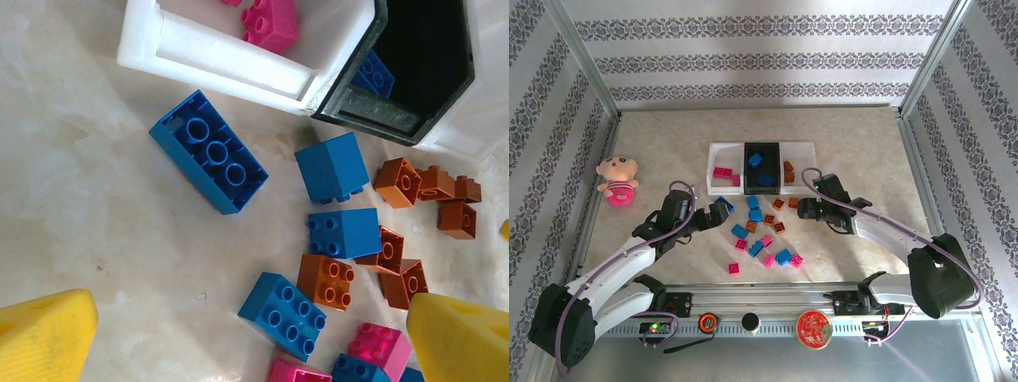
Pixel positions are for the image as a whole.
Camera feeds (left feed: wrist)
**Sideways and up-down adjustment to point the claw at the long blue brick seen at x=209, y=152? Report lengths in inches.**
Move 1.0 inches left and 0.6 inches up to align with the long blue brick seen at x=209, y=152.

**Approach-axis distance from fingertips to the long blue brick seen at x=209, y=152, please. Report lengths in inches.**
Estimated 4.0 inches.

